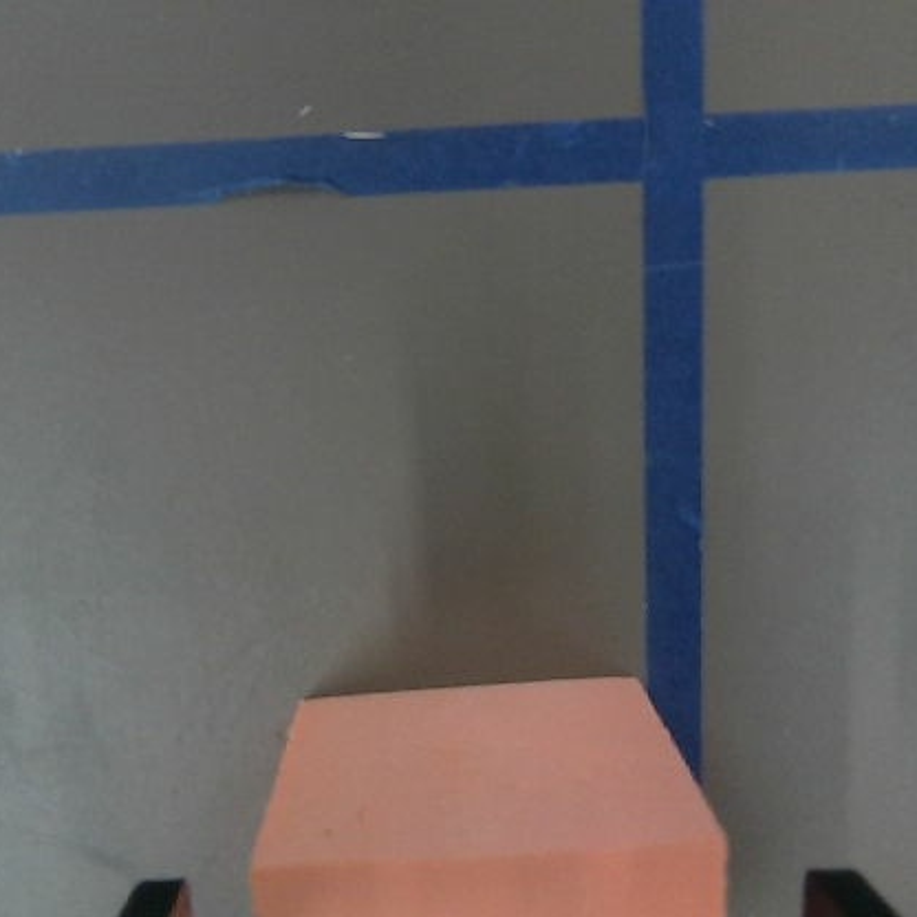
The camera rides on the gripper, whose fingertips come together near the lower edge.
how much to nudge the hand left or right for the orange block Approximately 2 millimetres to the left.
